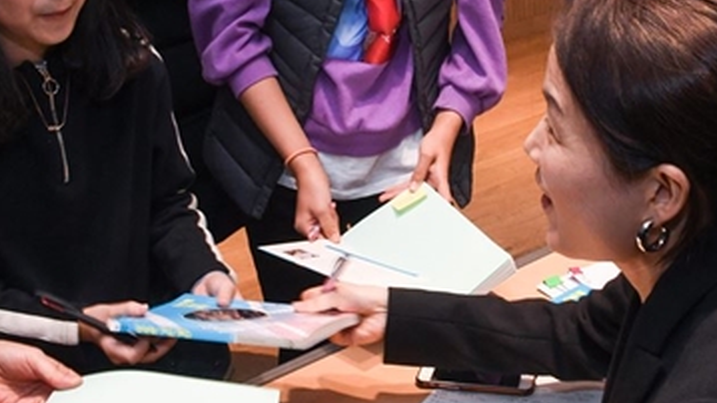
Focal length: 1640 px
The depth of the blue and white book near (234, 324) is 152.4 cm.
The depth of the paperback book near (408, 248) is 177.9 cm.
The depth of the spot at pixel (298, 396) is 164.2 cm.
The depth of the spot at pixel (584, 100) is 135.7 cm.
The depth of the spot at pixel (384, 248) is 177.3 cm.
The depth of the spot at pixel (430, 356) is 162.3 cm.
